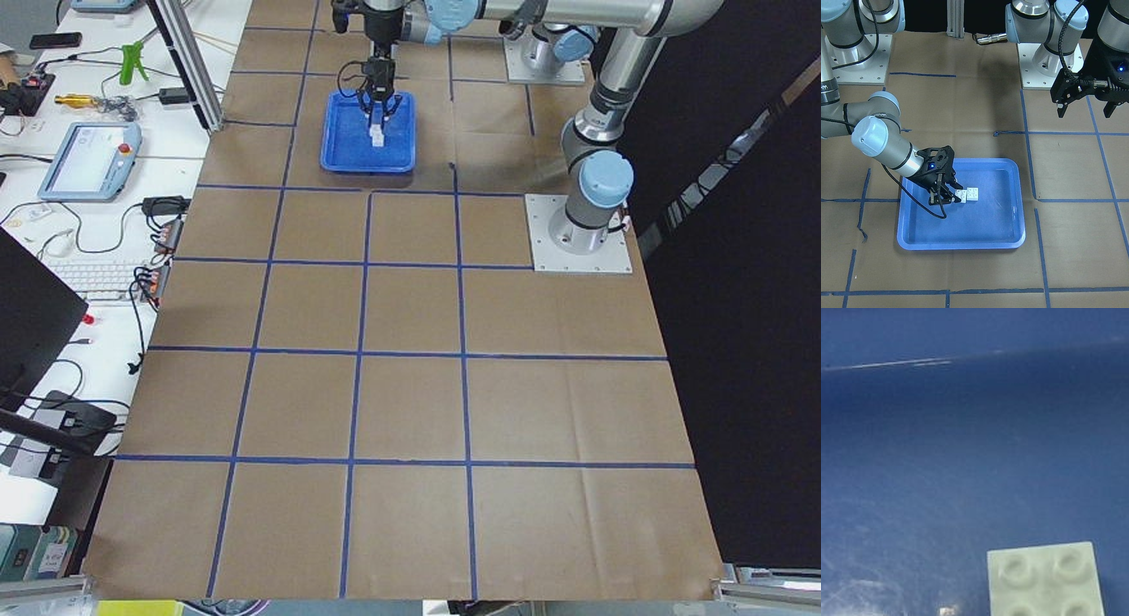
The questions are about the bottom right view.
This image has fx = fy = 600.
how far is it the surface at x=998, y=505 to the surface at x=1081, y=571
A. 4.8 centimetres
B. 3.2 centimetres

A

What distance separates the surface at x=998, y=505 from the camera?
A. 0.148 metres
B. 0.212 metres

B

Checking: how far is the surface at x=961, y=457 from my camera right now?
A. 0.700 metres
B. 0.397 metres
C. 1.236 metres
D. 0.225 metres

D

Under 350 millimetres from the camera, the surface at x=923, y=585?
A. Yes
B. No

A

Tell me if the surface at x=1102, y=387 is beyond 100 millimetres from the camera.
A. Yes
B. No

A

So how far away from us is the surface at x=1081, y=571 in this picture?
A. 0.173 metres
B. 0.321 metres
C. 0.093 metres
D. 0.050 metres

A

